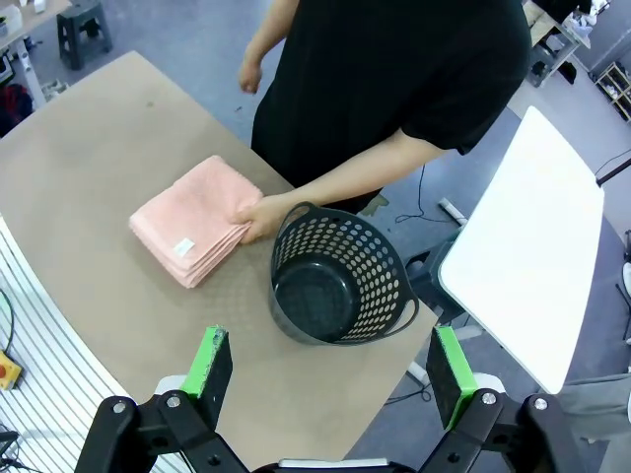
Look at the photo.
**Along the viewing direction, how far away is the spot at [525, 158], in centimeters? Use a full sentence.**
The camera is separated from the spot at [525, 158] by 122.7 centimeters.

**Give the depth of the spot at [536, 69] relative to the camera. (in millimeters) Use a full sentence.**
The camera sees the spot at [536, 69] at a depth of 3092 millimeters.

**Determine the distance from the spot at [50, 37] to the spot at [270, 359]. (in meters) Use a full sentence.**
Taking depth into account, the spot at [50, 37] and the spot at [270, 359] are 2.895 meters apart.

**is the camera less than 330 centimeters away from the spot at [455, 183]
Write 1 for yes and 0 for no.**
1

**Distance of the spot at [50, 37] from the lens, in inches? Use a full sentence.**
From where the picture was taken, the spot at [50, 37] is about 72.6 inches away.

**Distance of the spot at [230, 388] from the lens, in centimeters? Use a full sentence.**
The spot at [230, 388] appears at a camera distance of 65.5 centimeters.

